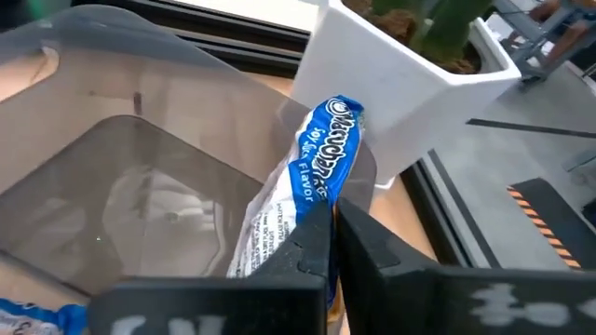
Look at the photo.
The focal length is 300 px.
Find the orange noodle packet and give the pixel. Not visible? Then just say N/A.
N/A
Guess how far the white planter at (x=410, y=84) is from the lens. A rough figure will do. Use a full sentence. Not visible? Then just say N/A.
Relative to the camera, the white planter at (x=410, y=84) sits at a depth of 17 centimetres.
Locate a grey bin with one point. Not visible? Then just say N/A.
(x=121, y=186)
If you stretched a string from point (x=148, y=14) straight to the blue-and-silver noodle packet at (x=312, y=177), how long would it be? A rough figure will do. Use a full sentence. Not visible? Then just say N/A.
The blue-and-silver noodle packet at (x=312, y=177) lies at a distance from point (x=148, y=14) of about 29 centimetres.
Does point (x=24, y=216) or point (x=520, y=135) sit farther from the camera? Use a full sentence.
Between point (x=24, y=216) and point (x=520, y=135), the greater distance from the camera belongs to point (x=520, y=135).
